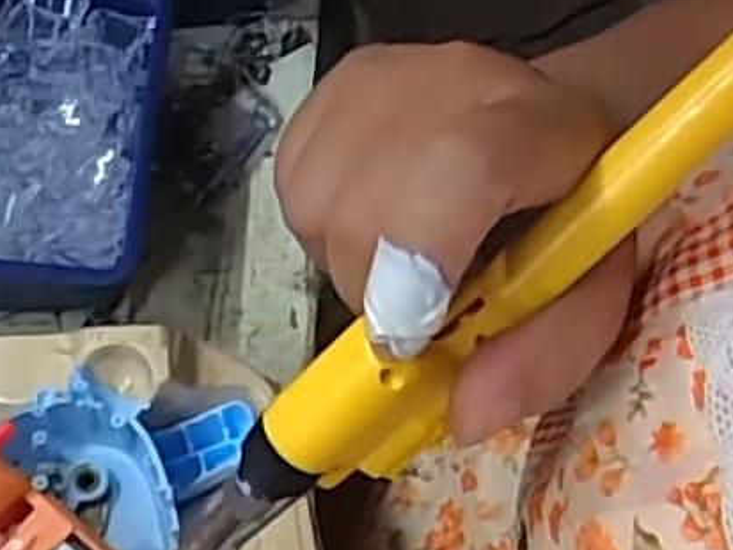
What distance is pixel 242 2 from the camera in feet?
1.573

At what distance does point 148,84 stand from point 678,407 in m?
0.256

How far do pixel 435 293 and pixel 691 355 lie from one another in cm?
7.2

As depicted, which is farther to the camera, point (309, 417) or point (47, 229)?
point (47, 229)

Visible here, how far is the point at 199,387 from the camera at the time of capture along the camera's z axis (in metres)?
0.350

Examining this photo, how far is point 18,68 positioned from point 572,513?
0.276 m

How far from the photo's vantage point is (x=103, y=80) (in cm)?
41.2

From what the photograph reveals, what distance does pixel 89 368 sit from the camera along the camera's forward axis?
342 mm

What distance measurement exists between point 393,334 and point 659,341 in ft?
0.242

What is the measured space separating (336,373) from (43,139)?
219 mm

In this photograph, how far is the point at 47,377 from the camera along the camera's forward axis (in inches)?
13.35

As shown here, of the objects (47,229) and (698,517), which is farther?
(47,229)

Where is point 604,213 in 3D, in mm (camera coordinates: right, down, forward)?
(51, -13, 235)

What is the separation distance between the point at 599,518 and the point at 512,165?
0.312 feet

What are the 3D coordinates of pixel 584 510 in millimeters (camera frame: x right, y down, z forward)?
(51, 55, 258)

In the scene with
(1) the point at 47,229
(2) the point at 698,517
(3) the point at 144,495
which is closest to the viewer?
(2) the point at 698,517

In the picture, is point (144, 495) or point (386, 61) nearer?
point (386, 61)

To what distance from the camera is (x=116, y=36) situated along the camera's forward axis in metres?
0.417

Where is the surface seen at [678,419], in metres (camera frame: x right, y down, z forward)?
(0.070, 0.032, 0.246)

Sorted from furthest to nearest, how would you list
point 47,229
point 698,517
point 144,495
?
1. point 47,229
2. point 144,495
3. point 698,517

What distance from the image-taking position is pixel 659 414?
0.250m

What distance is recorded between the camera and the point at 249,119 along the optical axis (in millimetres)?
456

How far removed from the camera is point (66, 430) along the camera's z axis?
1.121ft
